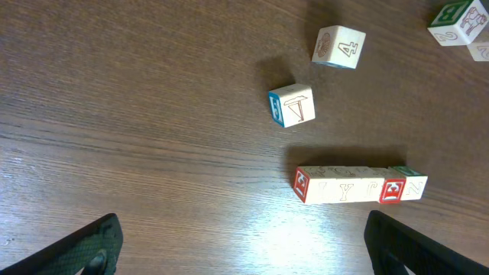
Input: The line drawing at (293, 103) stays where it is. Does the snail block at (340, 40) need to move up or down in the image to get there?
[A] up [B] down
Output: B
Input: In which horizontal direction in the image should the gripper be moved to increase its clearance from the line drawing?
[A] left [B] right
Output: A
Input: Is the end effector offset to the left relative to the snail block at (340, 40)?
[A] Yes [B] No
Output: A
